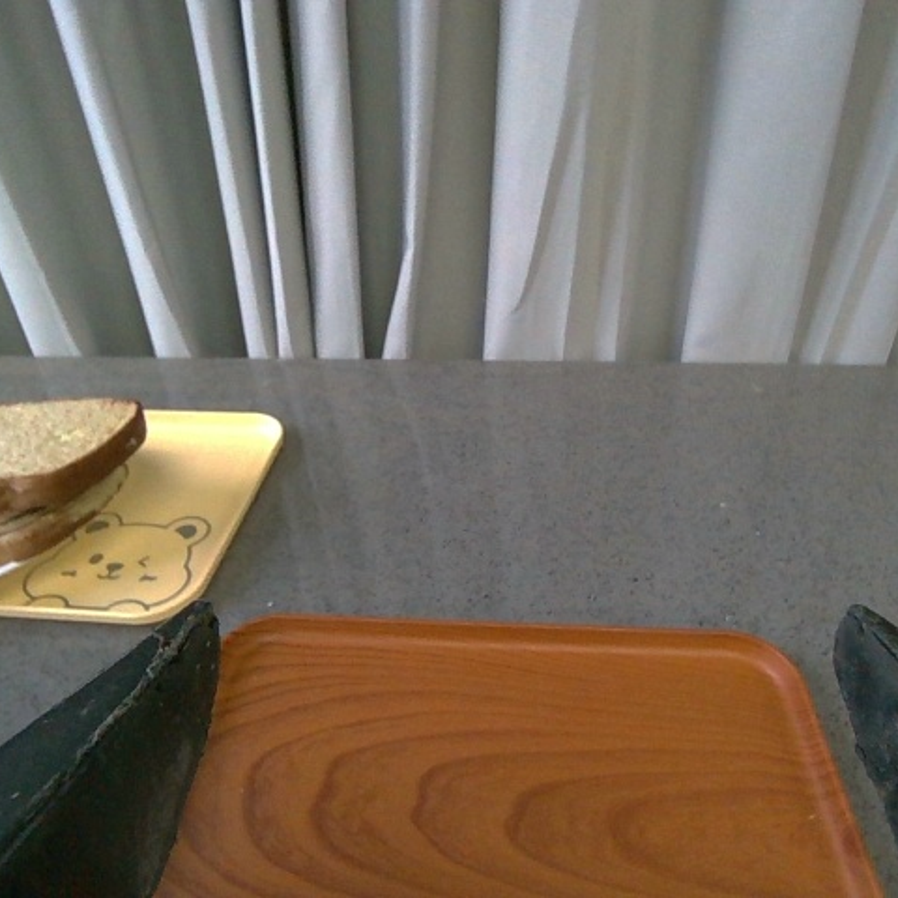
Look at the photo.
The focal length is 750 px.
**sideways offset the wood-grain tray near [405, 758] vs gripper**
Left 3.7 cm.

**Tell me the along-axis distance from the gripper's tips to the wood-grain tray near [405, 758].**
15.5 cm.

